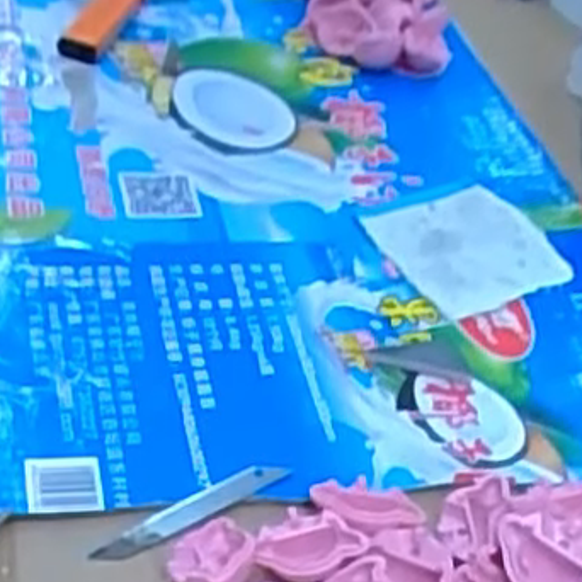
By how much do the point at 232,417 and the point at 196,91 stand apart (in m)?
0.231

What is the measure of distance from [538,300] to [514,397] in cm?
5.9

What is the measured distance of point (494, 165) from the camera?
0.582 m

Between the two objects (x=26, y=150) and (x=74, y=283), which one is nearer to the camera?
(x=74, y=283)

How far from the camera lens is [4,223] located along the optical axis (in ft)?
1.583

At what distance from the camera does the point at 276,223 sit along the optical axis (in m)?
0.520

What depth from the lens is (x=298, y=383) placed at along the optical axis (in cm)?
44.8

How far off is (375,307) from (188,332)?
3.26 inches

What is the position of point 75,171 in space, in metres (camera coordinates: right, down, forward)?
(-0.100, -0.056, 0.526)

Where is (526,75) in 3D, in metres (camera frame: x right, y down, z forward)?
(0.136, -0.125, 0.694)

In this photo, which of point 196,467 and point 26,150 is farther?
point 26,150

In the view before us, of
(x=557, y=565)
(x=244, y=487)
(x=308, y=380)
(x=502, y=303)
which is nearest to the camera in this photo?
(x=557, y=565)

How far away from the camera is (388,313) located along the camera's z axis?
1.596 ft

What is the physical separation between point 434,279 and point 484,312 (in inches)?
1.06

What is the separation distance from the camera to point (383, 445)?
1.414 ft

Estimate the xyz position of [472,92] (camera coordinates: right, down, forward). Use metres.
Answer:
(0.096, -0.105, 0.632)

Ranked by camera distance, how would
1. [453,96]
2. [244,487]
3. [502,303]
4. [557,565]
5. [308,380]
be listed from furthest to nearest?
[453,96] → [502,303] → [308,380] → [244,487] → [557,565]

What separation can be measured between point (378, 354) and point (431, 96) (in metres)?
0.212

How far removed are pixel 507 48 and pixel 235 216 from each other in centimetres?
27.1

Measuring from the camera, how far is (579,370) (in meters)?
0.481

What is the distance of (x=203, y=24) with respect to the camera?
650 millimetres

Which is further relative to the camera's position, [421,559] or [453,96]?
[453,96]

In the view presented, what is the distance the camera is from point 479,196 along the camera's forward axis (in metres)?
0.548
